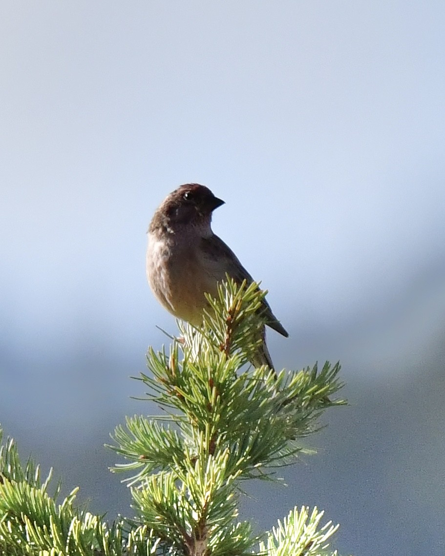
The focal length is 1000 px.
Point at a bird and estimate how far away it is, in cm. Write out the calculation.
Position in the image: (195, 260)
Opposite edges: (164, 198), (256, 367)
Size in pixels = sqrt((256 - 164)^2 + (367 - 198)^2) = 192 px
Real size ≈ 12.3 cm
Distance = focal length * real size / size in pixels = 1000 * 12.3 / 192 = 64.1 cm
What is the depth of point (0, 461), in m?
0.414
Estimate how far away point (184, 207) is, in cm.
67.2
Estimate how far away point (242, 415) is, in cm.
40.2
